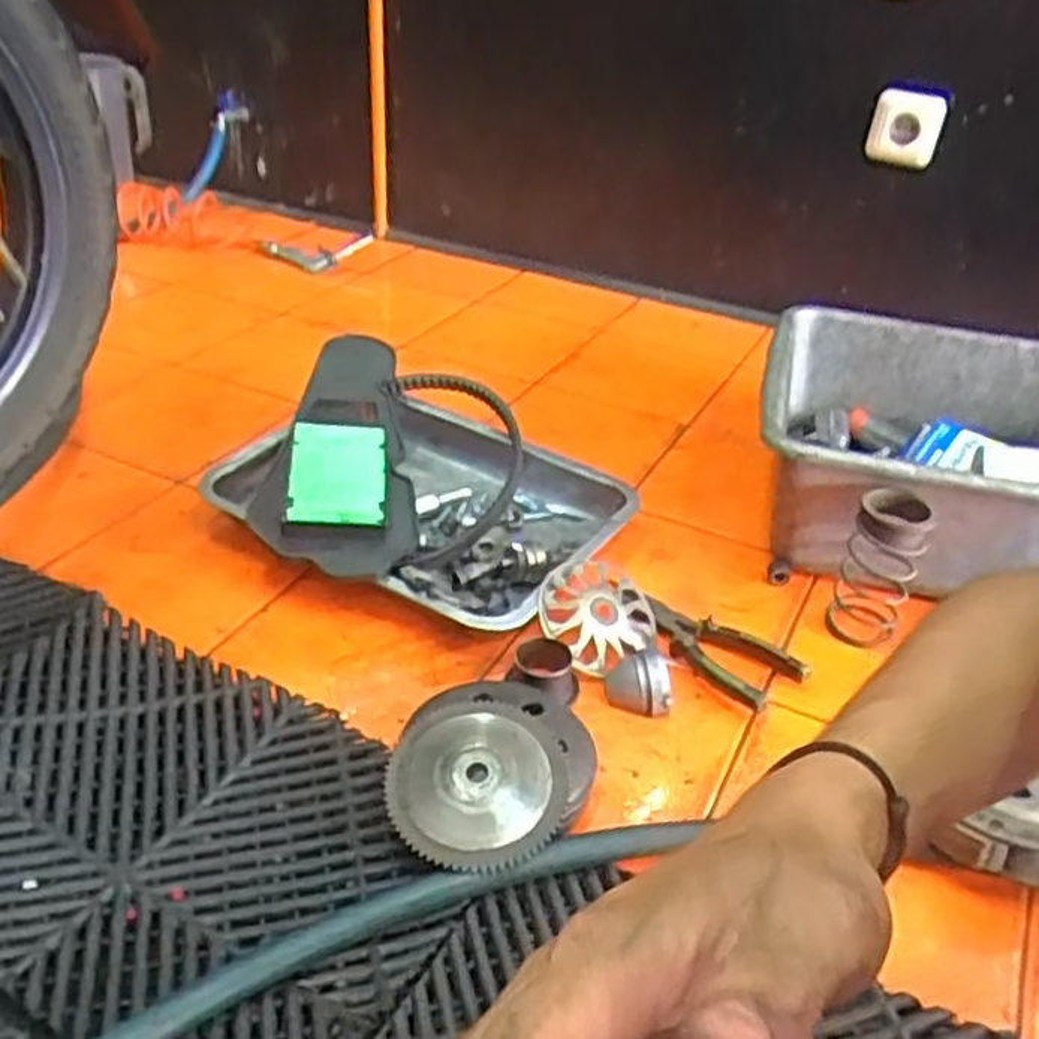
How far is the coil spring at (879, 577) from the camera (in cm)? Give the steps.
Edge pixels: (905, 489), (850, 646)
True span: about 13.6 cm
Span in pixels = sqrt((905 - 850)^2 + (646 - 489)^2) = 166 px
Focal length: about 960 px
Depth = focal length * true span / span in pixels = 960 * 13.6 / 166 = 78.7 cm
